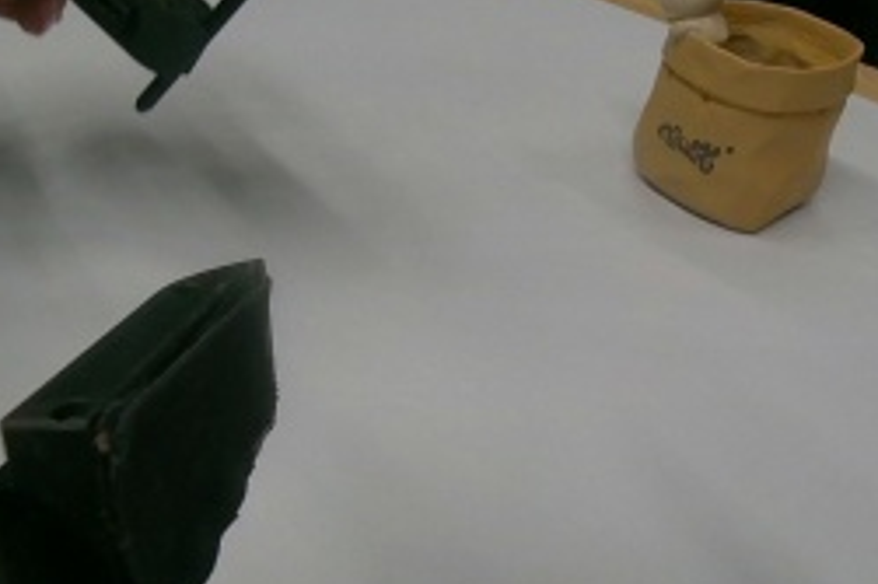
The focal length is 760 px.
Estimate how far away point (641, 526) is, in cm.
21.7
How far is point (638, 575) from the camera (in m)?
0.205
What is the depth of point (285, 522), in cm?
21.6
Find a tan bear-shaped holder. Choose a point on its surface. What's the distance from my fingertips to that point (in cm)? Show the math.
Where the fingertips would meet: pixel (565, 327), depth ≈ 11.2 cm
Tan bear-shaped holder: pixel (750, 89), depth ≈ 29.2 cm
Forward = object depth - fingertip depth = 29.2 - 11.2 = 18.0 cm
Right of the fingertips ≈ 8.6 cm
Down from the fingertips ≈ -7.8 cm
Total distance = √(forward² + right² + down²) = √(18.0² + 8.6² + (-7.8)²) = 21.4 cm
